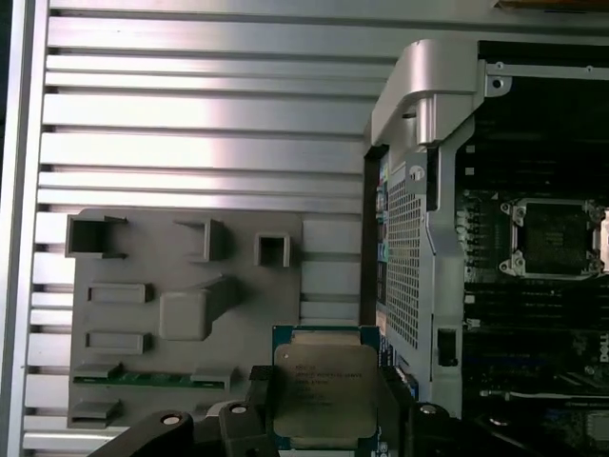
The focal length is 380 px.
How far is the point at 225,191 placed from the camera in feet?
1.228

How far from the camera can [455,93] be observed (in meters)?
0.206

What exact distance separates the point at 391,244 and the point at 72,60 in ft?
1.197

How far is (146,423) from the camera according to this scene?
0.099 metres

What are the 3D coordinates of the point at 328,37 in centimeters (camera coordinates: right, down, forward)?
(2.6, -19.7, 38.1)

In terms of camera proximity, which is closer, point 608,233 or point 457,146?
point 457,146

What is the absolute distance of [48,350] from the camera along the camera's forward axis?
1.203ft

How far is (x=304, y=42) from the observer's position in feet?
1.249

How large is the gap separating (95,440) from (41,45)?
39.7cm

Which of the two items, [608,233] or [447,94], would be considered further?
[608,233]

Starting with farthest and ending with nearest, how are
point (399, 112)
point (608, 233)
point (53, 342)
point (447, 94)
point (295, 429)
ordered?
point (53, 342), point (608, 233), point (399, 112), point (447, 94), point (295, 429)

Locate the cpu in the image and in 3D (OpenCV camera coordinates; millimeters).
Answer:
[326,389], at (10, 63, 152)

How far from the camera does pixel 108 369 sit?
0.341 meters

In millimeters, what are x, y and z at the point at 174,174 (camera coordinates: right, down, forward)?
(-127, -57, 375)

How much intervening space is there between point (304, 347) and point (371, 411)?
0.122 feet

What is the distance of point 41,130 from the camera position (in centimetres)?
37.7

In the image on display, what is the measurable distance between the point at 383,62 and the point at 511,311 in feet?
0.892

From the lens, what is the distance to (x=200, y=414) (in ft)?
1.149
